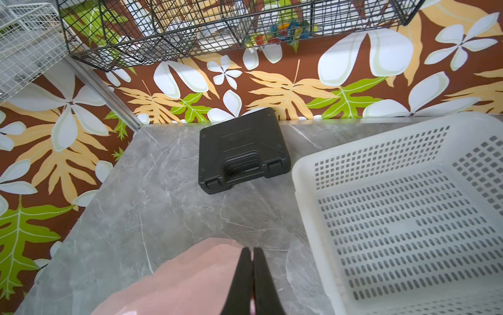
**Question:** How broad is the black case? Answer in a sentence.
**Answer:** To fit around the black case, the fingers should spread 224 mm.

**Question:** what is distance of the white perforated basket at <399, 195> to the camera
Answer in a sentence.
**Answer:** Looking through the camera, the white perforated basket at <399, 195> is about 358 mm away.

